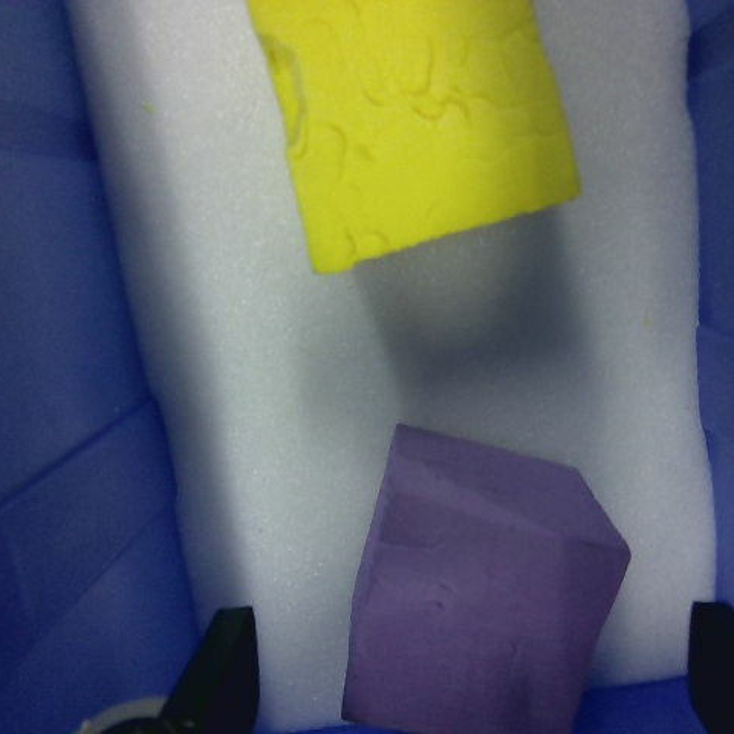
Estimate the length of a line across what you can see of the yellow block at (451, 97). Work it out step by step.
Physical size ≈ 5.6 cm
Opposite edges: (285, 138), (553, 72)
Size in pixels = sqrt((553 - 285)^2 + (138 - 72)^2) = 276 px
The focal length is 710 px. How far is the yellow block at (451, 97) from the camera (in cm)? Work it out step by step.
Distance = focal length * physical size / size in pixels = 710 * 5.6 / 276 = 14.4 cm
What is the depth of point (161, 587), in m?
0.213
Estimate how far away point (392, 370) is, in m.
0.218
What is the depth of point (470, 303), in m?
0.214
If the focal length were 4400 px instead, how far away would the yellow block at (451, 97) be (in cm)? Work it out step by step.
Distance = focal length * physical size / size in pixels = 4400 * 5.6 / 276 = 89.3 cm
